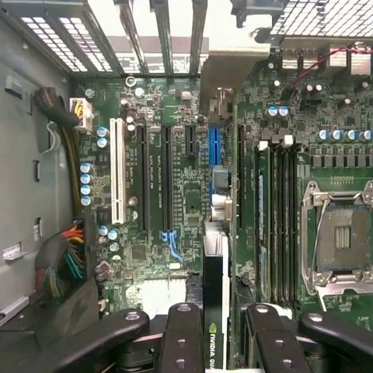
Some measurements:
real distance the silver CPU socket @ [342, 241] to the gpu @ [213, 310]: 19.0 cm
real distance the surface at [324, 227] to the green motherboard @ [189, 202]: 12.3 cm
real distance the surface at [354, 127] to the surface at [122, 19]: 21.3 cm
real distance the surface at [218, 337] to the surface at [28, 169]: 15.2 cm
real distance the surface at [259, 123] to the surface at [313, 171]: 6.4 cm
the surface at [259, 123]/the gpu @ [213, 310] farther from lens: the surface at [259, 123]
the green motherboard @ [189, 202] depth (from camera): 26.6 cm
